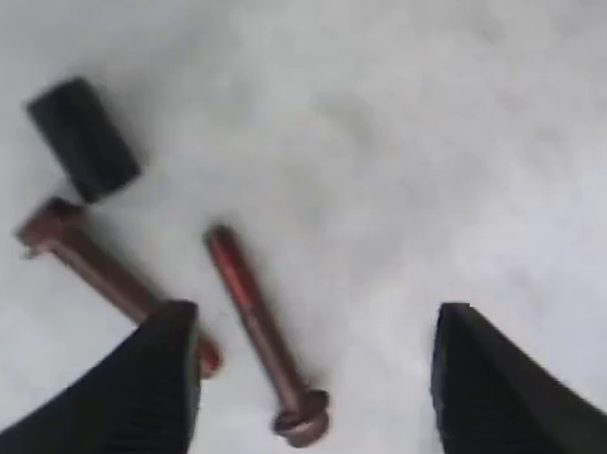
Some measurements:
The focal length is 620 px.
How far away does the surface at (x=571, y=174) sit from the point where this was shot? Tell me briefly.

The estimated depth of the surface at (x=571, y=174) from the camera is 22.2 centimetres.

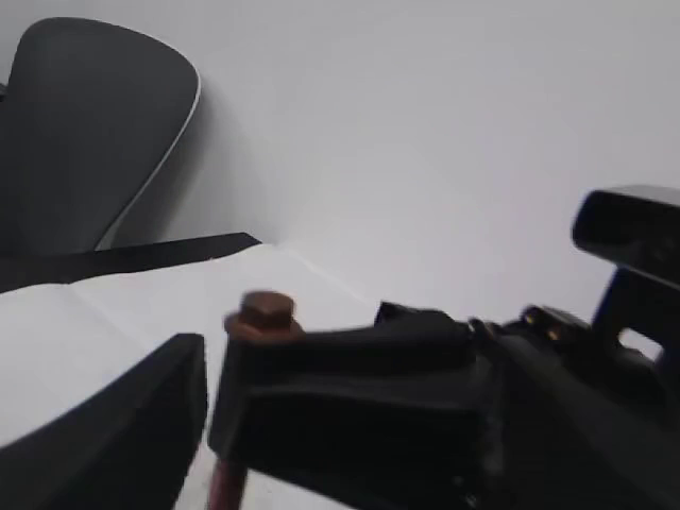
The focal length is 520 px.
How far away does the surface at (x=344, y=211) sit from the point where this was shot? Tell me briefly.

The estimated depth of the surface at (x=344, y=211) from the camera is 84.6 centimetres.

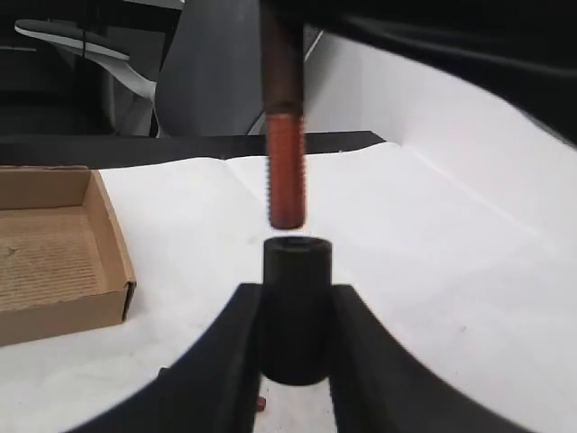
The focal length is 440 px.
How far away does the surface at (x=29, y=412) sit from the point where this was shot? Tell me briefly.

The estimated depth of the surface at (x=29, y=412) from the camera is 25.9 centimetres.

